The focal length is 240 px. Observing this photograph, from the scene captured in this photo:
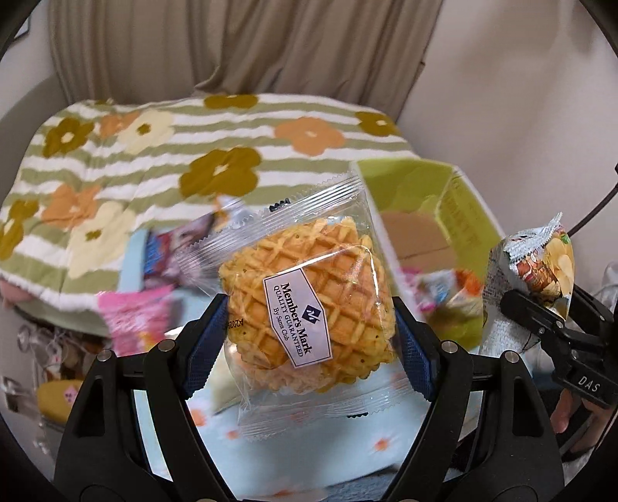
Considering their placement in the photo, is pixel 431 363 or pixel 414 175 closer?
pixel 431 363

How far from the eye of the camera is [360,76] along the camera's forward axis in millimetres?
1133

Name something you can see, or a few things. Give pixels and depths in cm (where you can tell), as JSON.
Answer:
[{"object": "green striped flowered blanket", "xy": [193, 155], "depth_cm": 73.3}, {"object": "clear-wrapped waffle cookie pack", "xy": [309, 294]}, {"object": "light blue flowered cloth", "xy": [309, 452]}, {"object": "open green cardboard box", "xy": [456, 201], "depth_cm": 41.3}]

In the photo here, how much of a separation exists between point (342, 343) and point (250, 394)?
69 millimetres

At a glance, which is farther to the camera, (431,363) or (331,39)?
(331,39)

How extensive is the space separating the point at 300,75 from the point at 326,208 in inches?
51.77

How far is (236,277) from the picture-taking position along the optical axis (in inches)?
3.94

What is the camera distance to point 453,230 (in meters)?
0.428

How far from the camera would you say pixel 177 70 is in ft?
2.962

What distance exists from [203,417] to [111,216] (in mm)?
609

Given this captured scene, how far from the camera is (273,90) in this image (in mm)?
1177

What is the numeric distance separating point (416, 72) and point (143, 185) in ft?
4.767

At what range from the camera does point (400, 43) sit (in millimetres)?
920

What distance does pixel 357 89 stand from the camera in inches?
47.72

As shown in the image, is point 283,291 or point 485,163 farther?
point 485,163

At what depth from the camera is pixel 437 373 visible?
6.0 cm

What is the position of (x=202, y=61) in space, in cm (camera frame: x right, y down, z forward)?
(-57.1, -94.2, 91.6)

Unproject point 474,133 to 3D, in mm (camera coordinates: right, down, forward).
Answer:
(728, -456, 788)
